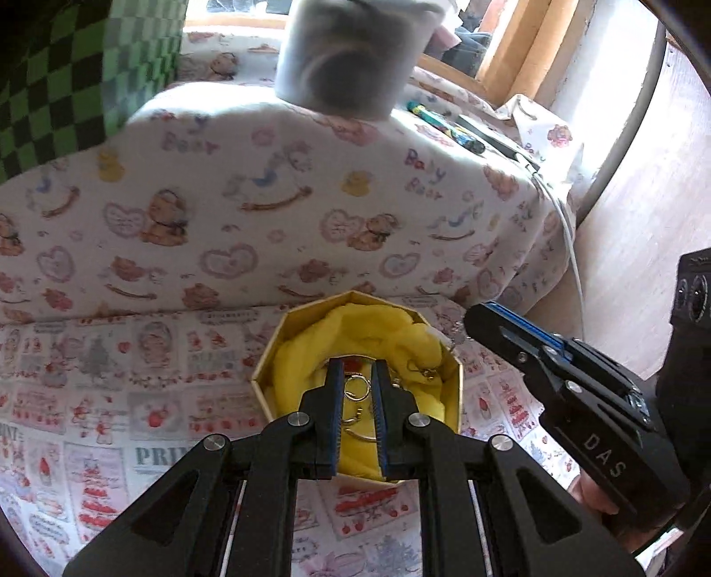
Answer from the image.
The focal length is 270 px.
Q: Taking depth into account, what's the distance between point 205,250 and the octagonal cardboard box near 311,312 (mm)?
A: 78 mm.
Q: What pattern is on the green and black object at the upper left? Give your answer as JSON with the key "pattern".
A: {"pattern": "checkered"}
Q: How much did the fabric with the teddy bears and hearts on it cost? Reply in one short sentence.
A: I can't tell what the fabric cost from a photo.
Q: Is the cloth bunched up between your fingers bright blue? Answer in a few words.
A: No, it's yellow.
